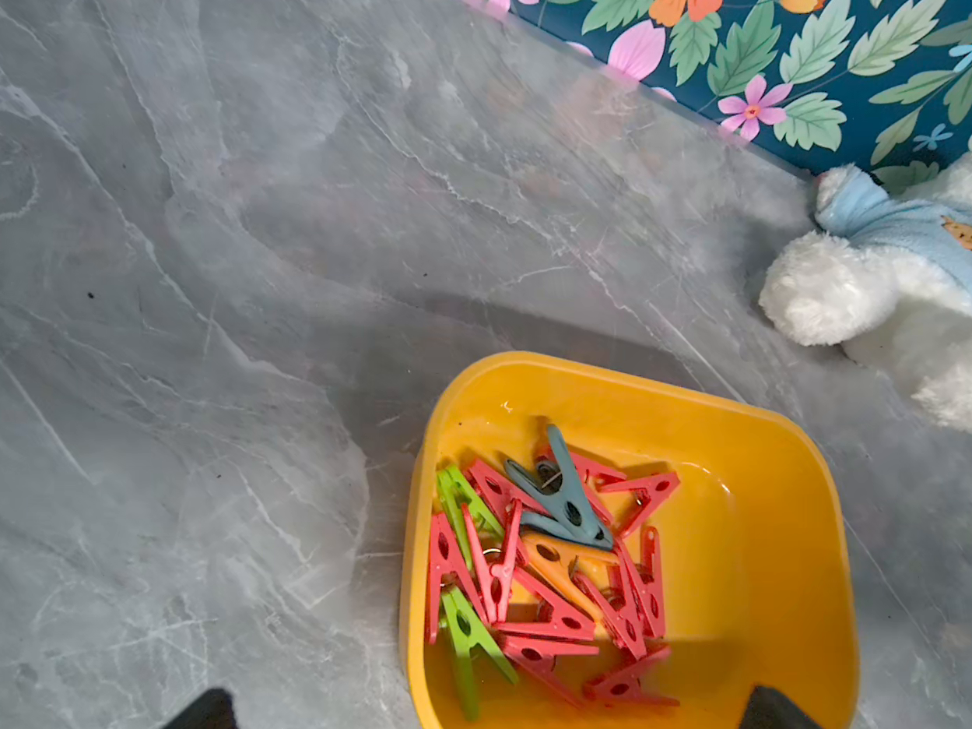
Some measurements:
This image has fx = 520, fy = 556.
If the grey-blue clothespin at column 573, row 524 were slid to the green clothespin at column 470, row 635, which way would it move in the image, down or up?
down

If the green clothespin at column 470, row 635 were pushed to the white plush bear, would it move closer to the viewer or farther from the viewer?
farther

With the grey-blue clothespin at column 573, row 524 as reference, answer right or left: where is the white plush bear in the image?
right

Hey, is the red clothespin at column 615, row 686 more than 43 centimeters away from the gripper's fingertips if you measure in a straight line? Yes or no?
No.

Taking the green clothespin at column 470, row 635 as the fixed target, in which direction, right or left, must the white plush bear travel within the frame?
left

If the robot picked up the green clothespin at column 470, row 635 and carried it over to the white plush bear, would it move up or down in the image?
up

